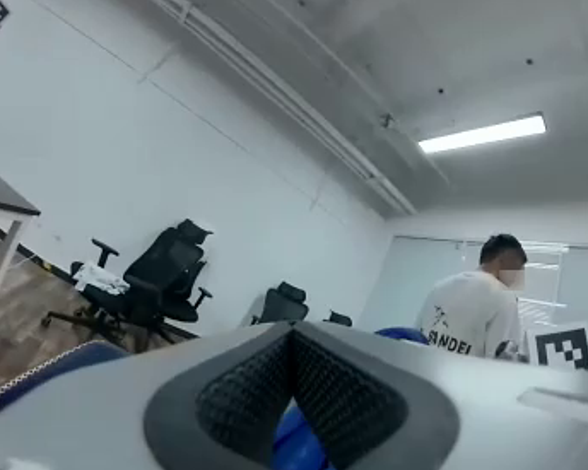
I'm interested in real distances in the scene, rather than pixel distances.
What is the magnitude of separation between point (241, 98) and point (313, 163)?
1.252 metres

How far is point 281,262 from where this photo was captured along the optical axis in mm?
3128

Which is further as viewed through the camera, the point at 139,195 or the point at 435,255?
the point at 435,255

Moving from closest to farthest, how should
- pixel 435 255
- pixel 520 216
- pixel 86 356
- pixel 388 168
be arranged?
pixel 86 356 < pixel 520 216 < pixel 435 255 < pixel 388 168

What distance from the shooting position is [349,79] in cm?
287.0

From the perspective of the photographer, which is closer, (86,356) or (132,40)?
(86,356)

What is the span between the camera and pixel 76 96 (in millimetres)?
1841

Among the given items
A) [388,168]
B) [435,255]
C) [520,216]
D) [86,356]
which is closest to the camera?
[86,356]

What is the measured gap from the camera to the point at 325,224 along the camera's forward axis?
3.453m

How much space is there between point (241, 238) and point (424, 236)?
8.024ft

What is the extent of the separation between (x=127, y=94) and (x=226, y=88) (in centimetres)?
111.6

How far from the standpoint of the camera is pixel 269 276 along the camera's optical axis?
3055mm

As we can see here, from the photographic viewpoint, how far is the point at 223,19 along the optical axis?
2.350 metres

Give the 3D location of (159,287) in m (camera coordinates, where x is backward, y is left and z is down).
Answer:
(-1.648, 0.908, 0.379)

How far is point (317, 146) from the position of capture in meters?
3.358

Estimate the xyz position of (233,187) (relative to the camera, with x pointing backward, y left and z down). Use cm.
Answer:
(-278.6, 67.9, -52.8)

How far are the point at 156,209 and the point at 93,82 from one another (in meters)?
1.487

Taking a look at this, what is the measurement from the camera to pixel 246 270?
2.914 m

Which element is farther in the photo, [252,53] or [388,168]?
[388,168]

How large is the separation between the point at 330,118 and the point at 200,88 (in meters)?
1.694

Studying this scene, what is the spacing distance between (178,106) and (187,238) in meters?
1.480

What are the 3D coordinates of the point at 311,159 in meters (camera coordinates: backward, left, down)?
(-3.327, -0.242, -1.003)

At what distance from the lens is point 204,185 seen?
2619 millimetres
